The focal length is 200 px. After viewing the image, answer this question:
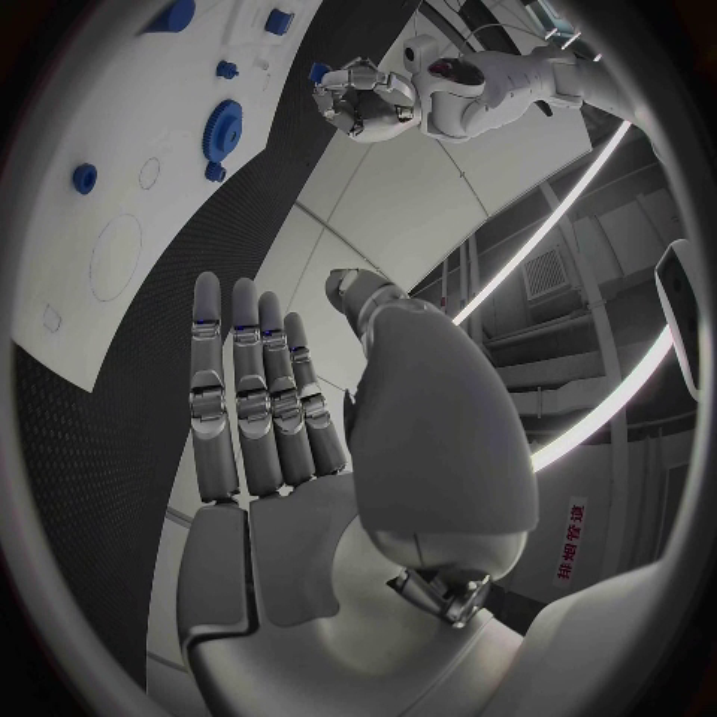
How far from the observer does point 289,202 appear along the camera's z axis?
831mm

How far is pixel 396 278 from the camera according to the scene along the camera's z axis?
148.8cm

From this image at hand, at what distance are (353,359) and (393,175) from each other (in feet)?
3.702

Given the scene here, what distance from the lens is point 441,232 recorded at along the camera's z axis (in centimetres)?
128.5

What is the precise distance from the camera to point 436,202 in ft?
3.776

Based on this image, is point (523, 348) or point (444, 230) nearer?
point (444, 230)

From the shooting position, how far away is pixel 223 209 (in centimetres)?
26.8

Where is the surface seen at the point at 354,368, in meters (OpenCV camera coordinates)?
(0.022, 0.067, 1.659)

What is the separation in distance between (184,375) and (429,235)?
1547 millimetres

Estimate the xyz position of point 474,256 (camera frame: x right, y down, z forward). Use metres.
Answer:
(1.795, -1.202, 2.480)

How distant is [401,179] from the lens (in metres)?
1.077

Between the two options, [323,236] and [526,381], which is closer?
[323,236]

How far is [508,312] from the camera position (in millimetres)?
2572

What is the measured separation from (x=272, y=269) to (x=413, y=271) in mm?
1057

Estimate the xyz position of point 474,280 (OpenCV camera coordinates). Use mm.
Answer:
(1756, -901, 2486)

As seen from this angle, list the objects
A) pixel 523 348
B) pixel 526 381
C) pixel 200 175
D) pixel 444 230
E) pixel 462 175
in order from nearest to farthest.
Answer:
pixel 200 175 < pixel 462 175 < pixel 444 230 < pixel 526 381 < pixel 523 348

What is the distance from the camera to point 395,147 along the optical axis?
3.116 ft

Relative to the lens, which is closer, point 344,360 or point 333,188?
point 333,188

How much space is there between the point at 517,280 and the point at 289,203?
3.358 m

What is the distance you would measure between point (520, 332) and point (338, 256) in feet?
7.653

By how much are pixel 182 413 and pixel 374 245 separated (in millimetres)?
1380

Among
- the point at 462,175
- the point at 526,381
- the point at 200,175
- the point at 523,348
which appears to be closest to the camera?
the point at 200,175

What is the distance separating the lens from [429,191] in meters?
1.109
